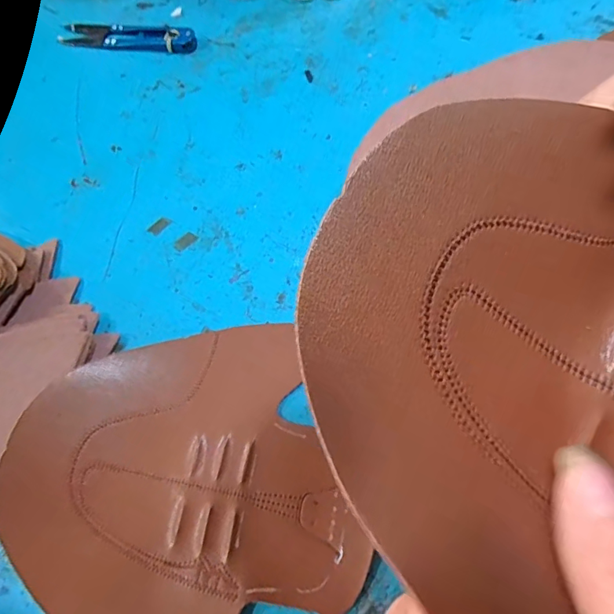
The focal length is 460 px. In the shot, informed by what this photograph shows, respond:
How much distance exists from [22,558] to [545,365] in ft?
0.761

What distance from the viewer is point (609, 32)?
1.164ft

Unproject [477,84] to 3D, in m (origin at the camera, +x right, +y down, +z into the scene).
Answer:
(0.098, -0.128, 0.262)

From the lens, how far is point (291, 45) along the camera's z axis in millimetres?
349

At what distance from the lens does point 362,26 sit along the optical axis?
0.359 m

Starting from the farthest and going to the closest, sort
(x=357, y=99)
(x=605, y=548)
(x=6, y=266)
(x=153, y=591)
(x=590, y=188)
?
(x=357, y=99) > (x=6, y=266) > (x=153, y=591) > (x=590, y=188) > (x=605, y=548)

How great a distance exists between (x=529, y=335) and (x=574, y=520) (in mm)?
44

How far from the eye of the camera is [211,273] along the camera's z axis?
0.276 meters

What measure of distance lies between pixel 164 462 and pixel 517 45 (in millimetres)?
384

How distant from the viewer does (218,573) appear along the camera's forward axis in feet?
0.690

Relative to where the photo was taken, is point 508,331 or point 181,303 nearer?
point 508,331

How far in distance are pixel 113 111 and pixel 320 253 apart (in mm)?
289

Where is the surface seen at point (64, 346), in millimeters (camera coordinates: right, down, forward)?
(-127, 20, 239)

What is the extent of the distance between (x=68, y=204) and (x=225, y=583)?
0.242m

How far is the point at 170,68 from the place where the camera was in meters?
0.341

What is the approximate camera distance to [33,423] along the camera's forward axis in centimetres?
22.1

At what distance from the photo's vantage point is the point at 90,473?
223 millimetres

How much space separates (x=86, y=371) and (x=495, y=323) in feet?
0.668

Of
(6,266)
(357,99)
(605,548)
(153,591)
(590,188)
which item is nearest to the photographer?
(605,548)

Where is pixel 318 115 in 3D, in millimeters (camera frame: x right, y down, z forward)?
(8, -135, 321)

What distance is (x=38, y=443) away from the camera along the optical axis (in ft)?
0.720

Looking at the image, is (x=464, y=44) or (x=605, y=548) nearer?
(x=605, y=548)

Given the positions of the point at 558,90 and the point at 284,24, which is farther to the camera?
the point at 284,24
